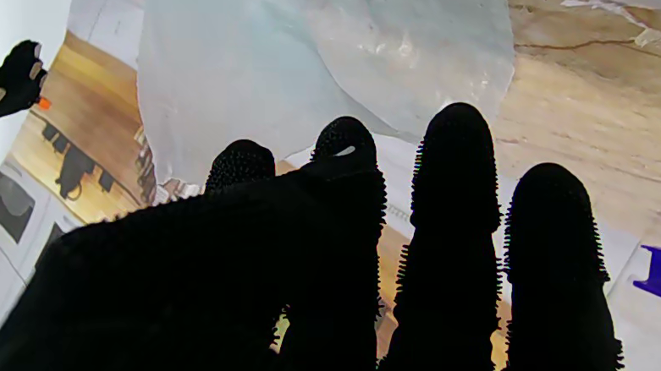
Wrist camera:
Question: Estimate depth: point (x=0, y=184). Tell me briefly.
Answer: 1117 mm or so.

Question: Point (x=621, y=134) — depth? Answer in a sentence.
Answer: It's 210 mm away.

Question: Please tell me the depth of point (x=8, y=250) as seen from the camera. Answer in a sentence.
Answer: The depth is 1071 mm.

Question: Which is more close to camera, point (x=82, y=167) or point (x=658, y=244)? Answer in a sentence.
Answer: Point (x=658, y=244) sits closer.

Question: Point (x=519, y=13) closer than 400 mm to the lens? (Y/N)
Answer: Y

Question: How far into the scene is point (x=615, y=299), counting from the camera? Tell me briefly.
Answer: 438 mm, roughly.

